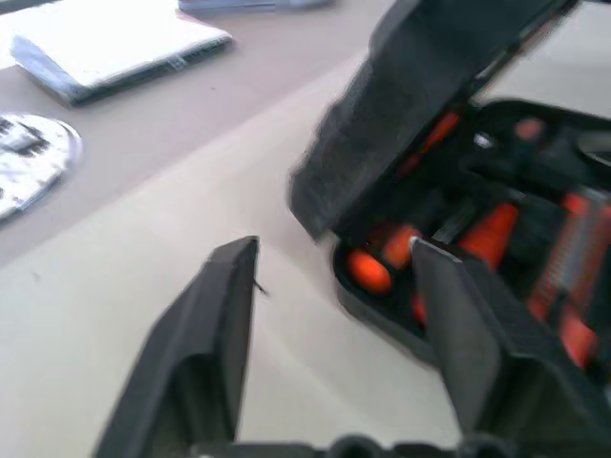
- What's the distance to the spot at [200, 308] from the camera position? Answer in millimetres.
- It's about 70 millimetres away.
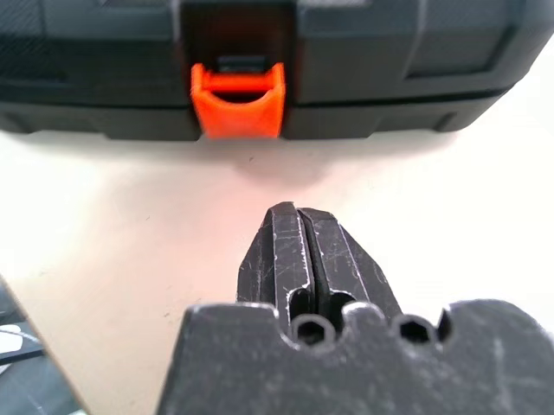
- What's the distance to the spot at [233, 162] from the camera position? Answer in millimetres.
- It's about 141 millimetres away.
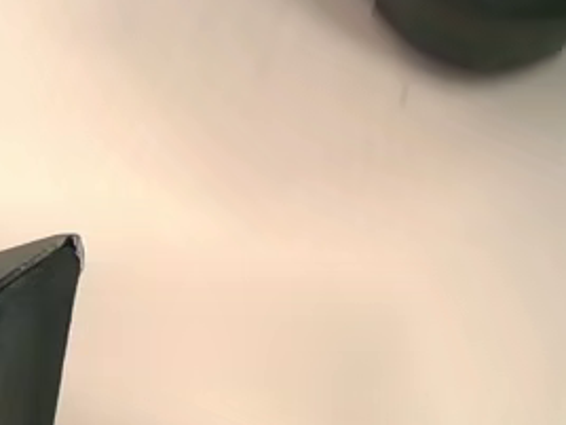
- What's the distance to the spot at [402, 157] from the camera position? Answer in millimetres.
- It's about 182 millimetres away.
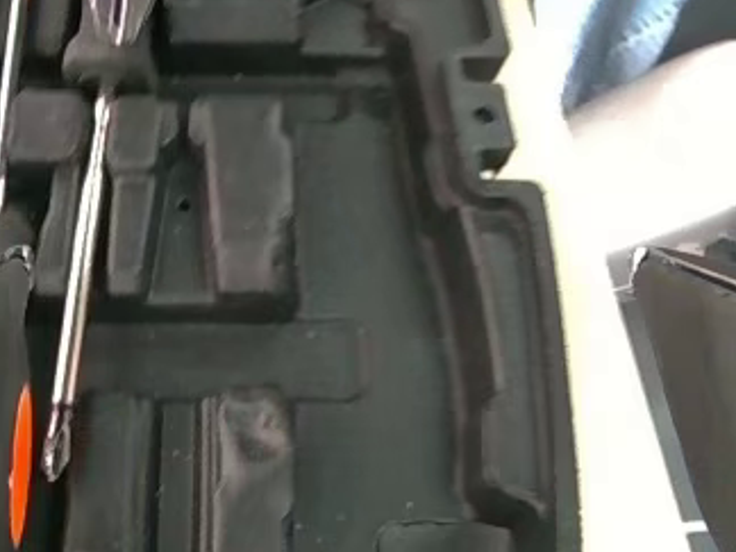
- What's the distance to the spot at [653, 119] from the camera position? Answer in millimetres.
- It's about 424 millimetres away.
